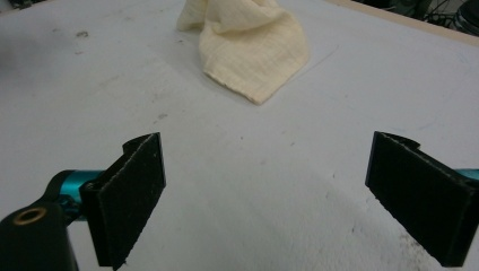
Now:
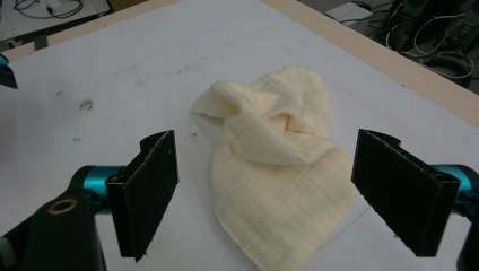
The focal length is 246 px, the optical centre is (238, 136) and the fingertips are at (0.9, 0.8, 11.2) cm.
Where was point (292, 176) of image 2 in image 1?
[259, 41]
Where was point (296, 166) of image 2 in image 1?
[262, 32]
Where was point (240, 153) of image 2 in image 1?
[218, 31]
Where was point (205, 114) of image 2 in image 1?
[187, 27]
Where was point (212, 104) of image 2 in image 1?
[193, 7]
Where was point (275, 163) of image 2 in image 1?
[245, 26]
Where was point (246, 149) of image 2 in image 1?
[224, 14]
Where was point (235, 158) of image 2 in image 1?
[215, 36]
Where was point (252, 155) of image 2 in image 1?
[228, 18]
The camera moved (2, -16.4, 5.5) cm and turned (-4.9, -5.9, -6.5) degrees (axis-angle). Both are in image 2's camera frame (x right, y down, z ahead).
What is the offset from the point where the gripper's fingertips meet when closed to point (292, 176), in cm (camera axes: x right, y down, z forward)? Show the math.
In image 1: (259, 41)
Lens distortion: small
Without the rotation = (259, 41) rotated by (4.9, 5.9, 6.5) degrees = (299, 19)
Parallax in y = 19 - 176 = -157 px
Pixels from centre = 19 - 136 = -117 px
Depth = (focal length * move down - pixels from centre * move ahead) / parallax = (246 * (-16.4) - (-117) * 5.5) / (-157) = (-4034.4 - (-643.5)) / (-157) = -3390.9 / (-157) = 21.6 cm
Right of the camera = (x - centre x) * depth / focal length = (292 - 238) * 21.6 / 246 = 4.7 cm
Down from the camera = (y - centre y) * depth / focal length = (176 - 136) * 21.6 / 246 = 3.5 cm
From the fingertips = (right, down, depth) - fingertips = (4.7, 3.5, 21.6) - (0.9, 0.8, 11.2) = (3.8, 2.7, 10.4) cm
Between the fingers? no
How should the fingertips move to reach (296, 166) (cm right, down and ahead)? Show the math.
In image 1: (262, 32)
Lens distortion: small
Without the rotation = (262, 32) rotated by (4.9, 5.9, 6.5) degrees = (303, 9)
Parallax in y = 9 - 166 = -157 px
Pixels from centre = 9 - 136 = -127 px
Depth = (focal length * move down - pixels from centre * move ahead) / parallax = (246 * (-16.4) - (-127) * 5.5) / (-157) = (-4034.4 - (-698.5)) / (-157) = -3335.9 / (-157) = 21.2 cm
Right of the camera = (x - centre x) * depth / focal length = (296 - 238) * 21.2 / 246 = 5.0 cm
Down from the camera = (y - centre y) * depth / focal length = (166 - 136) * 21.2 / 246 = 2.6 cm
From the fingertips = (right, down, depth) - fingertips = (5.0, 2.6, 21.2) - (0.9, 0.8, 11.2) = (4.1, 1.8, 10.0) cm
Between the fingers? no
